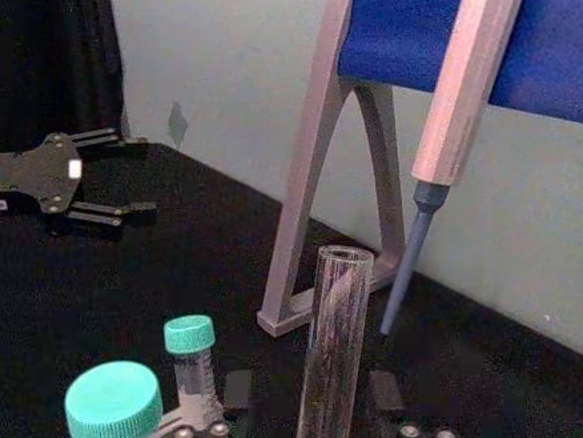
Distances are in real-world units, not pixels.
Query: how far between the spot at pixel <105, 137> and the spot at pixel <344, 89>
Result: In the real scene, the spot at pixel <105, 137> and the spot at pixel <344, 89> are separated by 19 centimeters, point to point.
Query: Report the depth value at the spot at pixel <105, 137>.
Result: The estimated depth of the spot at pixel <105, 137> from the camera is 42 centimeters.
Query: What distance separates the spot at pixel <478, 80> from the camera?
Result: The spot at pixel <478, 80> sits 26 centimeters from the camera.
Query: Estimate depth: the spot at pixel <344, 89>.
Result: The spot at pixel <344, 89> is at a depth of 38 centimeters.
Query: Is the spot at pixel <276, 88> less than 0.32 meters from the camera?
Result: no
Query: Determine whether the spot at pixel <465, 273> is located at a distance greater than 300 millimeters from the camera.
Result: yes
